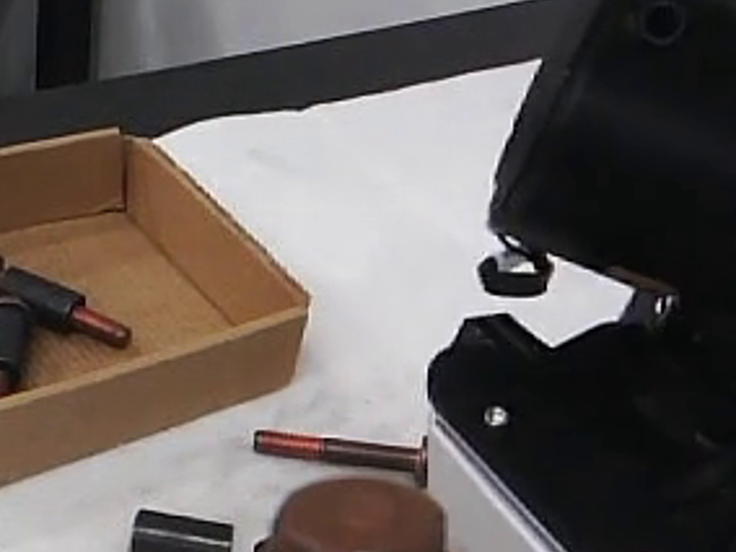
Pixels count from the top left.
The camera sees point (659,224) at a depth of 27.7 cm.
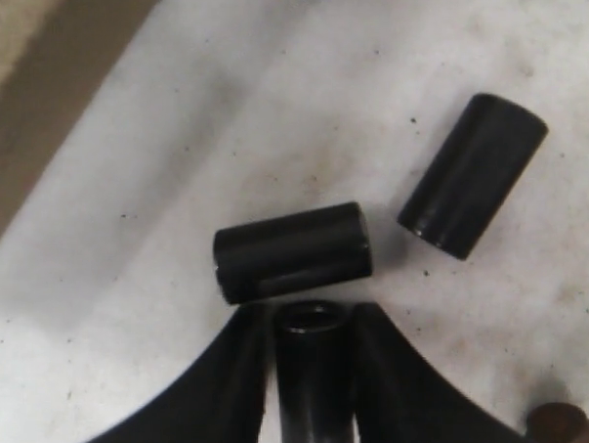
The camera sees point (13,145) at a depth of 9.4 cm.
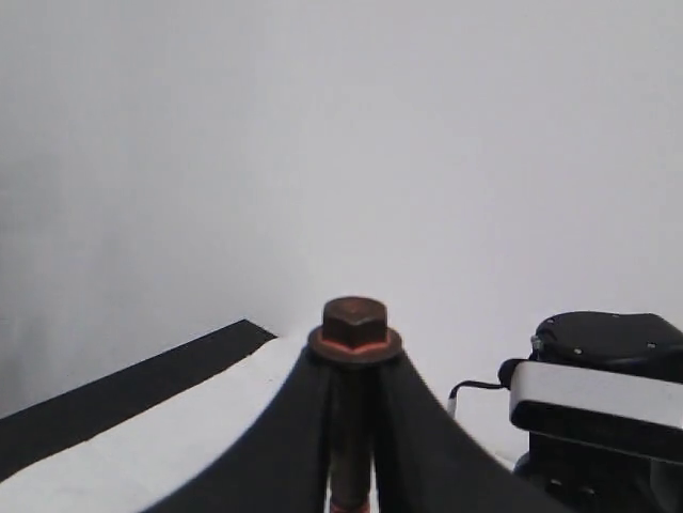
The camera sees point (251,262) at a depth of 85.9 cm.
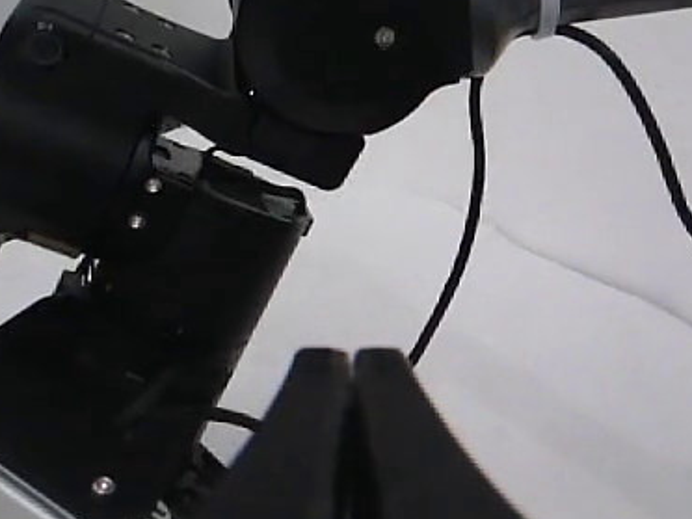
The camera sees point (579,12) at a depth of 27.6 cm.
